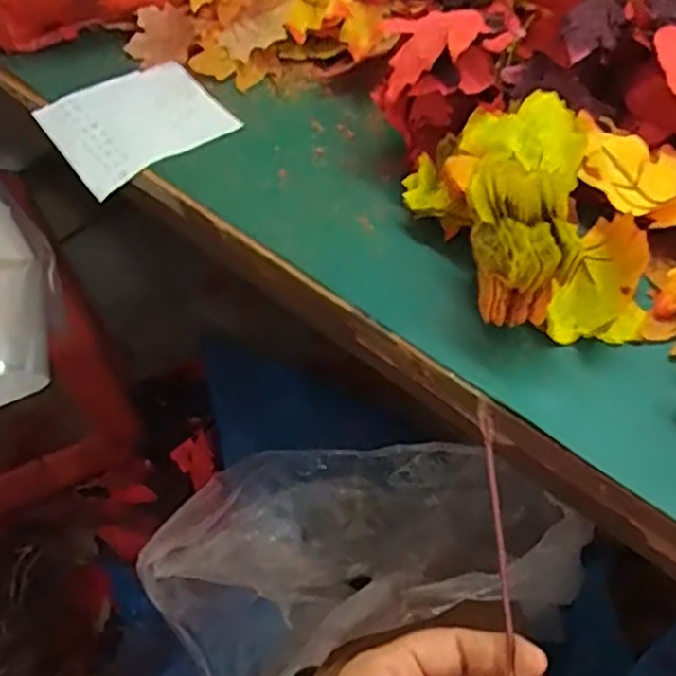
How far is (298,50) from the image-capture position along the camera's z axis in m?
0.703

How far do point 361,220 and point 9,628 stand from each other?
78.6 centimetres

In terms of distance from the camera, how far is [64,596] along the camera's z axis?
0.956 m

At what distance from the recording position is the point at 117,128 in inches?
24.64

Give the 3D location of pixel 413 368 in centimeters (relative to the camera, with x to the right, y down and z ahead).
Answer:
(4.8, 2.0, 45.1)

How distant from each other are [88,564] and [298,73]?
0.813 m

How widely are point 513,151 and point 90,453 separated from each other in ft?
2.833

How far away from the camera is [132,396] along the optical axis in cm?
110.4

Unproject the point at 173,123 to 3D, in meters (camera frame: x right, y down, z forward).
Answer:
(-0.141, -0.185, 0.609)

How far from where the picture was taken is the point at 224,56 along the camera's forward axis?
0.674 m

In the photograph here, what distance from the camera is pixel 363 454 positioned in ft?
2.541

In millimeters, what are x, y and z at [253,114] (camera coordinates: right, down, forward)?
(-75, -198, 626)

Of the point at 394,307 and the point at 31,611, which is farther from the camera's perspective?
the point at 31,611

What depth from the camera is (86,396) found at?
1324 mm

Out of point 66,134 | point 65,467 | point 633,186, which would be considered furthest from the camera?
point 65,467

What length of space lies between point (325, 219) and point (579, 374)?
0.213 m

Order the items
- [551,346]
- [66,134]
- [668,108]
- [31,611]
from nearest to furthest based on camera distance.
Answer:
[551,346] → [668,108] → [66,134] → [31,611]

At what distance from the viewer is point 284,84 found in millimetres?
661

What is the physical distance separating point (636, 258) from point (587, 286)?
0.039 m

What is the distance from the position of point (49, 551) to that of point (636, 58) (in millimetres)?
996

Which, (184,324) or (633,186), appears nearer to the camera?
(633,186)

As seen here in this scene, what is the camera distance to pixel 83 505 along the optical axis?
108.4 centimetres
